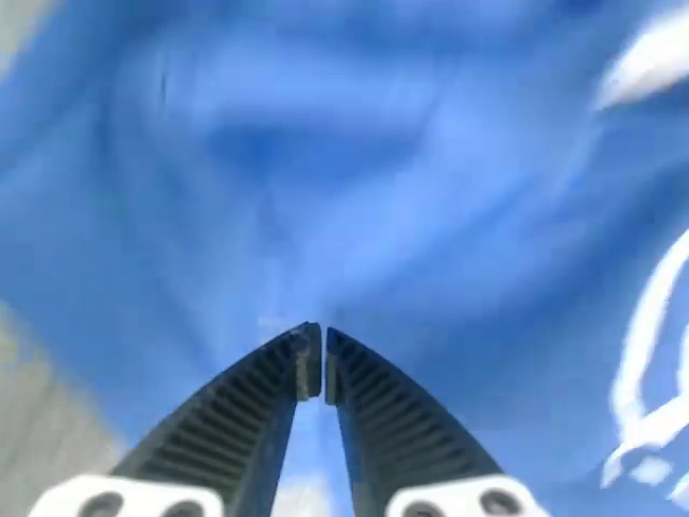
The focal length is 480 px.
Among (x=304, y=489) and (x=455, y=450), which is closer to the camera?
(x=455, y=450)

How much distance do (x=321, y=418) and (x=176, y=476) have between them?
0.100 metres

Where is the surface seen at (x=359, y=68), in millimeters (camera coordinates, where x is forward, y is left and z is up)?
(124, -1, 49)

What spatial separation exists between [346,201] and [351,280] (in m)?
0.026

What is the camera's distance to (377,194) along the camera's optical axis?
0.139m

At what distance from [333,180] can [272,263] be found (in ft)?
0.107

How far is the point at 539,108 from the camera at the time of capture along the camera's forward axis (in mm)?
129

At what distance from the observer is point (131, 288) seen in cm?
15.3

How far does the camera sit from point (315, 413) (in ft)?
0.572

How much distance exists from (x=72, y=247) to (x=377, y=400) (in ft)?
0.349

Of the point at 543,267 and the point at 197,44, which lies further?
the point at 543,267

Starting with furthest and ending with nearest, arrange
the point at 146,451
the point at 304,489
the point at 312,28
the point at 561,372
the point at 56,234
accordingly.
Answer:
the point at 304,489 → the point at 561,372 → the point at 56,234 → the point at 312,28 → the point at 146,451

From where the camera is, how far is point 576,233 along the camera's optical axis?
5.69 inches

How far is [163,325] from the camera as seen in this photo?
159 millimetres

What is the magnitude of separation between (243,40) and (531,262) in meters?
0.102

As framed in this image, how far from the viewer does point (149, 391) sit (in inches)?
6.73

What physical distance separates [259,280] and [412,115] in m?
0.067

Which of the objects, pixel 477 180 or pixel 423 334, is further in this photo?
pixel 423 334

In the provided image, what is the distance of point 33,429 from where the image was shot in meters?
0.179

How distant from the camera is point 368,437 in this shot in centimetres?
9.2

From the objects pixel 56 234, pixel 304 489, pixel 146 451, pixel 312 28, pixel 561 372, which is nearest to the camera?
pixel 146 451

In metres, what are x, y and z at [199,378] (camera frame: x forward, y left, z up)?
(0.168, 0.054, -0.041)

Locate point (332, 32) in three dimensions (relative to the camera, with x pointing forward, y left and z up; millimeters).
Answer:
(120, 6, 56)
